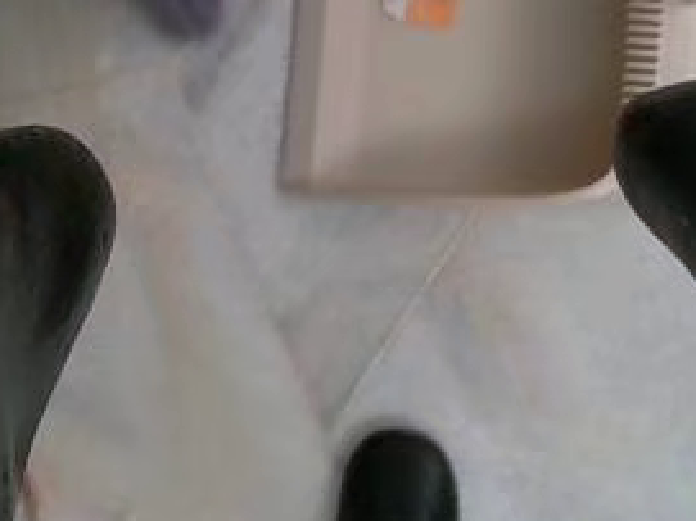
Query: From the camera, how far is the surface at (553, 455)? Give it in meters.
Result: Around 0.658 m
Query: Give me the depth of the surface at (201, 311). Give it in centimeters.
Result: Around 67.0 cm
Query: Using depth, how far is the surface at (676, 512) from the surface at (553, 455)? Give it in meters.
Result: Around 0.076 m
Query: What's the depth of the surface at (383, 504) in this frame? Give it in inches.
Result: Around 24.8 in
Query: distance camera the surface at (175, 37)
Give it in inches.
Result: Around 26.4 in
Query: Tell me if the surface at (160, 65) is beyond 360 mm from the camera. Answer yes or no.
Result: Yes
